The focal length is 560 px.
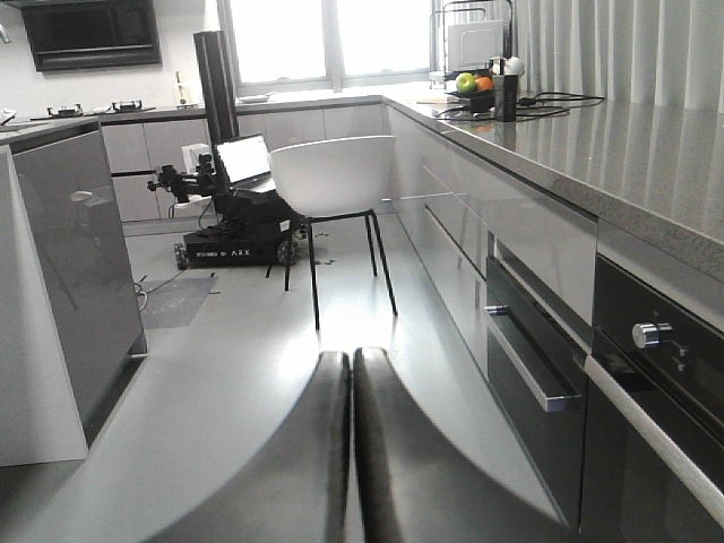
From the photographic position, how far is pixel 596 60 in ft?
6.900

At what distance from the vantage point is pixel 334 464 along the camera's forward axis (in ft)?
0.245

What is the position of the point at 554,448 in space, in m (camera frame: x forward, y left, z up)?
(1.189, -0.436, -0.426)

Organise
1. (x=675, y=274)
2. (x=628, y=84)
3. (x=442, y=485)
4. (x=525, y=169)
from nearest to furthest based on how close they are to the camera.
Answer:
1. (x=442, y=485)
2. (x=675, y=274)
3. (x=525, y=169)
4. (x=628, y=84)

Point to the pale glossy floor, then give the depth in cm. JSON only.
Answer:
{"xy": [227, 375], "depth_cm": 207.2}

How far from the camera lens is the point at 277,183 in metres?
2.481

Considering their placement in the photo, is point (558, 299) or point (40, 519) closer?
point (558, 299)

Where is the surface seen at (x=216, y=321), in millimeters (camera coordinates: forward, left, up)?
(2543, 597, -342)

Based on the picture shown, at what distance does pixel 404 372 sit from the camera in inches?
78.87

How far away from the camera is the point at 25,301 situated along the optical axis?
1516 millimetres

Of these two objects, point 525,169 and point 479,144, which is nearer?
point 525,169

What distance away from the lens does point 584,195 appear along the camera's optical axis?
2.933ft

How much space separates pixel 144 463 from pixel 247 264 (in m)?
1.732

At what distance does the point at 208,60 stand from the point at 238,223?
37.01 inches

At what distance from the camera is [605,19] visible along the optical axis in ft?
6.581

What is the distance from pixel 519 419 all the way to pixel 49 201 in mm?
1408

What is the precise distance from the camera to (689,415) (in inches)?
27.07

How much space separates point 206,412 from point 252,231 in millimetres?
1562
